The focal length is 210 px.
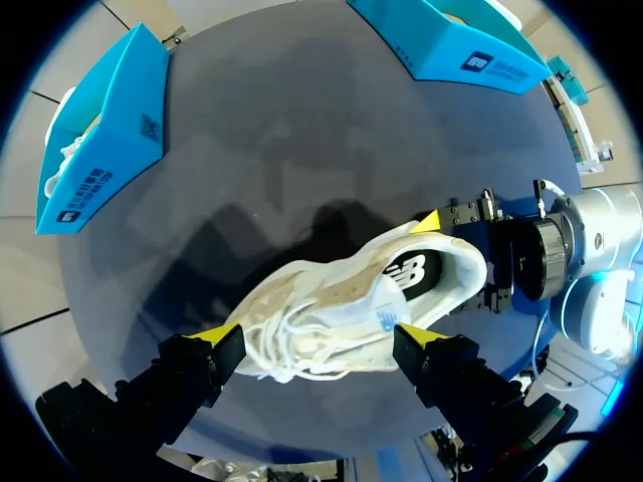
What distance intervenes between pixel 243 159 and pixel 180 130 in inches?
5.34

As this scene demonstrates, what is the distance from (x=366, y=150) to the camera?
9.53 inches

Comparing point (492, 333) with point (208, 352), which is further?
point (492, 333)

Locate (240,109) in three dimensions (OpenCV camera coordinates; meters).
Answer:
(-0.110, -0.190, 0.238)

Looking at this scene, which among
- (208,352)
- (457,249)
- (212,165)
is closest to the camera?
(208,352)

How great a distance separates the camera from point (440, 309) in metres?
0.17

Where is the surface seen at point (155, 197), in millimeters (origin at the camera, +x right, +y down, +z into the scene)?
(-248, -73, 244)

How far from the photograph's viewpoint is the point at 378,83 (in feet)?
0.77

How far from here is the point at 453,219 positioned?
184mm

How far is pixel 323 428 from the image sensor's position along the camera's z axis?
0.863ft

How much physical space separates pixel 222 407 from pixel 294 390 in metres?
0.15

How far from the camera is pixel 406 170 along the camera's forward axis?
243mm

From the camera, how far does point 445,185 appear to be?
24.4 cm

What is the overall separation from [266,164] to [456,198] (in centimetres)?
25.7

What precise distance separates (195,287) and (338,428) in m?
0.33

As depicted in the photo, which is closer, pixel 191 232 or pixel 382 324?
pixel 382 324

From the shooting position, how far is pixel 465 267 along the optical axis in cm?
14.9

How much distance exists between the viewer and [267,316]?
0.590ft

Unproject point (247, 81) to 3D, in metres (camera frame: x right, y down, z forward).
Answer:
(-0.108, -0.247, 0.235)

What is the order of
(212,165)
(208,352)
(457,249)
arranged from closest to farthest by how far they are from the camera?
(208,352) → (457,249) → (212,165)

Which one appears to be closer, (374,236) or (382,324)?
(382,324)

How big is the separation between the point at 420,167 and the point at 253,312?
0.865 ft

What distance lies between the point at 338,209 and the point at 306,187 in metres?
0.04
